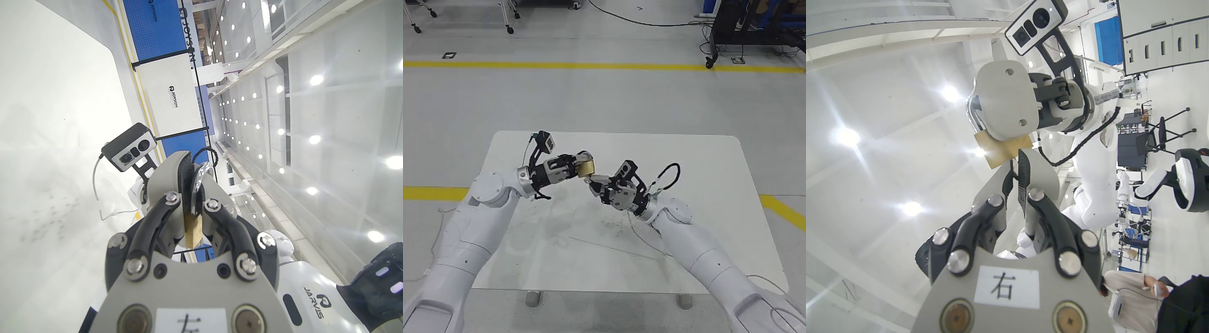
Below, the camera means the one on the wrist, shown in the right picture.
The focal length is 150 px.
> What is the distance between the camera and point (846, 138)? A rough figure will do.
227 centimeters
